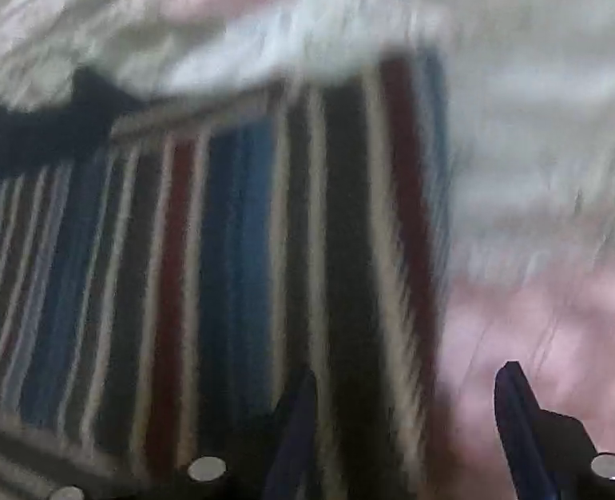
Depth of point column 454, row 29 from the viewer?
20.6 centimeters
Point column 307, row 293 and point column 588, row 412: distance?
10.6 centimeters
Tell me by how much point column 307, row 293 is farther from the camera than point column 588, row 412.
4.9 centimeters
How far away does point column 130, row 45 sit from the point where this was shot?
29.7 centimeters
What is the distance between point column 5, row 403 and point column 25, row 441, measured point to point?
2.7 centimeters
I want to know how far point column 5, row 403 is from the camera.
22.5 centimeters
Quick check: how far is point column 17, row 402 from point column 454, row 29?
29.0 centimeters
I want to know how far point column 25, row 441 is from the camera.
21.2 centimeters
